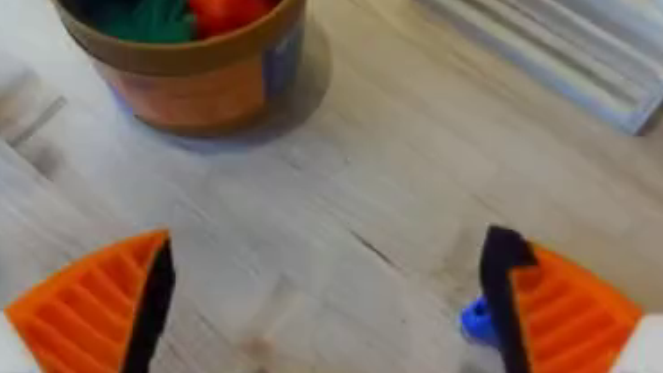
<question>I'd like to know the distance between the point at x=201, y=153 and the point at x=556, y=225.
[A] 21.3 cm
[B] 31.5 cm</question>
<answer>[A]</answer>
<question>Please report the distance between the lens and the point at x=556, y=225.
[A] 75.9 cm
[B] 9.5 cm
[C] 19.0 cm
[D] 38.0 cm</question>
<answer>[D]</answer>
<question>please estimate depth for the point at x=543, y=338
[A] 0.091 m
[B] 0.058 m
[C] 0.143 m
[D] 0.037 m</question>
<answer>[C]</answer>
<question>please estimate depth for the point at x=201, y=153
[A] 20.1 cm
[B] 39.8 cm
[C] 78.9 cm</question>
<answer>[B]</answer>
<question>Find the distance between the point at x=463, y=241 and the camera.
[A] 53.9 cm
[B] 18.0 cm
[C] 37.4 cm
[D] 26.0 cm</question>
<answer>[C]</answer>
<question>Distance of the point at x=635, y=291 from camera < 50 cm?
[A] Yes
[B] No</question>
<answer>[A]</answer>
